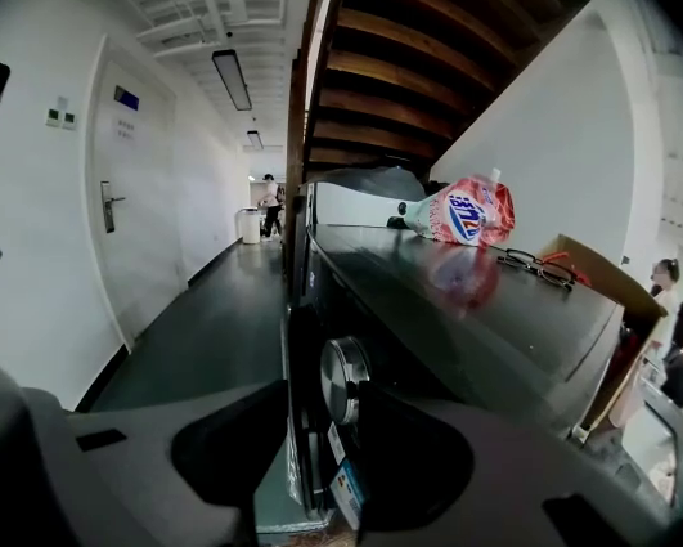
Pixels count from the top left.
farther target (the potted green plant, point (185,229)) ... Not in view
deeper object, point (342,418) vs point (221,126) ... Point (221,126)
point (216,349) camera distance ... 4 feet
